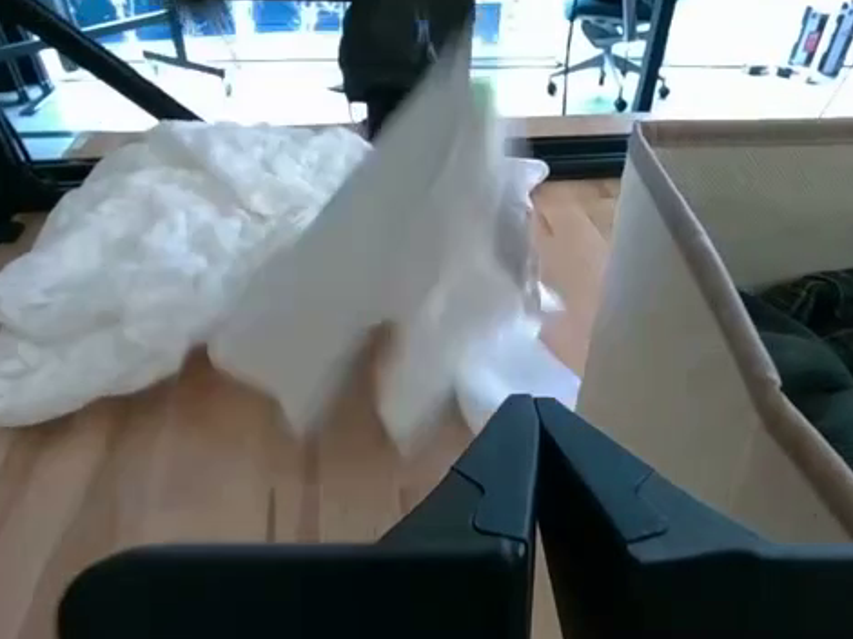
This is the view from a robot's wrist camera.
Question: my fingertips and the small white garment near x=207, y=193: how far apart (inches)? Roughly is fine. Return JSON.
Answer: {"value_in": 16}

